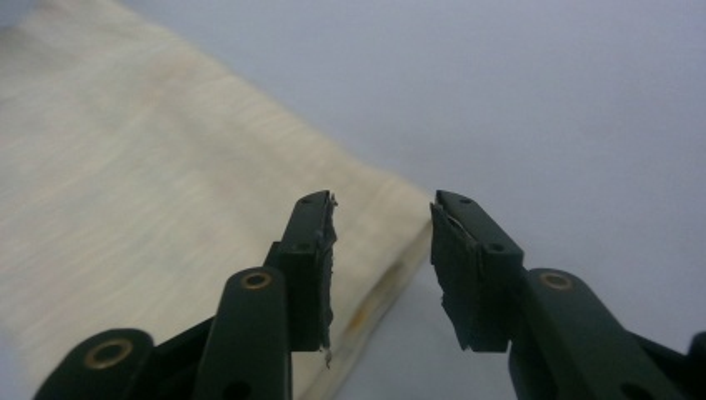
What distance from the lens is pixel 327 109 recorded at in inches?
7.45

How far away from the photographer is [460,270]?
81 millimetres

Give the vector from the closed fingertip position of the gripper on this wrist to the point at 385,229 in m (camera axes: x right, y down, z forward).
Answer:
(0.005, 0.005, 0.035)

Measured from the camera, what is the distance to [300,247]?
7.7 centimetres

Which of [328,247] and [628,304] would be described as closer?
[328,247]

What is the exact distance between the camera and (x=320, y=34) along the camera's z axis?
22.4 centimetres

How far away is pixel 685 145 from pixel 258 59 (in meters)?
0.219

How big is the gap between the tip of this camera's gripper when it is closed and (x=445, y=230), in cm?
2.7

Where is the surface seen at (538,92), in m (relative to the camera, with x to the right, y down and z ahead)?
(0.094, -0.054, 0.181)

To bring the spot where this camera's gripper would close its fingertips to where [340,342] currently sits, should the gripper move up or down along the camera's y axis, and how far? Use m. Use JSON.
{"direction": "down", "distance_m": 0.043}

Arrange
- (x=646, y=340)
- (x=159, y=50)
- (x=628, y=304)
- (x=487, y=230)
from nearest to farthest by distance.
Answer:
(x=646, y=340) → (x=487, y=230) → (x=628, y=304) → (x=159, y=50)

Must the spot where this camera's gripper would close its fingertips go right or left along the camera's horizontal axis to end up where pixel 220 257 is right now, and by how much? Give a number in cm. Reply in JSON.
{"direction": "left", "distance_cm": 6.3}

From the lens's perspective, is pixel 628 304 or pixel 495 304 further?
pixel 628 304

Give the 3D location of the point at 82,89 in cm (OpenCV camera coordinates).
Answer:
(-16.2, -6.6, 21.5)

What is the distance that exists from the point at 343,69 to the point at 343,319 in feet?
0.454

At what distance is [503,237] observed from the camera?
0.252 ft

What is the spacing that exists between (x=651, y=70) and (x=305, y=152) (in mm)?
179

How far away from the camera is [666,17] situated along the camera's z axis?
0.201 m

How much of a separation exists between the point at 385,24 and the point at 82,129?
18.5cm

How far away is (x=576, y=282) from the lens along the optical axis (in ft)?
0.224

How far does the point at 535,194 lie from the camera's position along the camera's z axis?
5.95 inches

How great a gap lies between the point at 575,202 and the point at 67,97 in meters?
0.275

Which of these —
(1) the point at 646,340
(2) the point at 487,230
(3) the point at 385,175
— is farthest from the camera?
(3) the point at 385,175

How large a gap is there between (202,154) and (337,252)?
0.089 m

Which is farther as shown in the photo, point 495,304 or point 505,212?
point 505,212

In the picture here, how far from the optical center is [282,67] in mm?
211

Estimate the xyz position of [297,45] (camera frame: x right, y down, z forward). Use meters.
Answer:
(-0.034, -0.094, 0.220)
